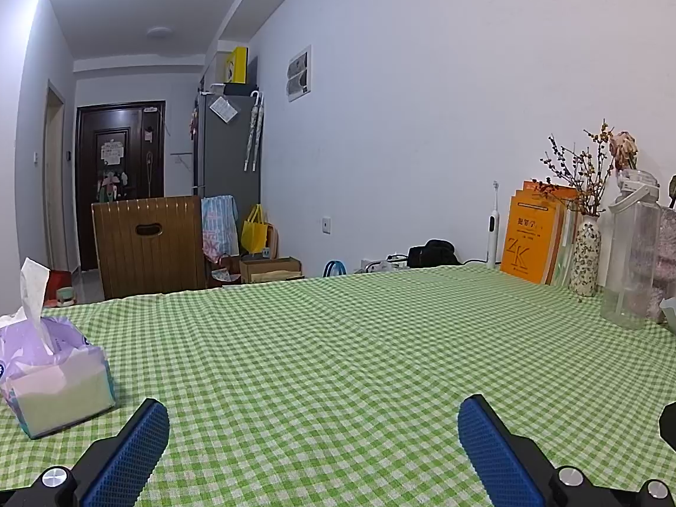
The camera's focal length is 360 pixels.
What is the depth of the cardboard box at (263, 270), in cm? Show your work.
Actual span: about 39.4 cm
Opposite edges: (240, 272), (301, 268)
Apparent span = sqrt((301 - 240)^2 + (272 - 268)^2) = 61 px
Distance = focal length * actual span / apparent span = 360 * 39.4 / 61 = 232.5 cm
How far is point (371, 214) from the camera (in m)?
1.621
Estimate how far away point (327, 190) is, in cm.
195.1
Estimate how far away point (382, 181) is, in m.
1.513
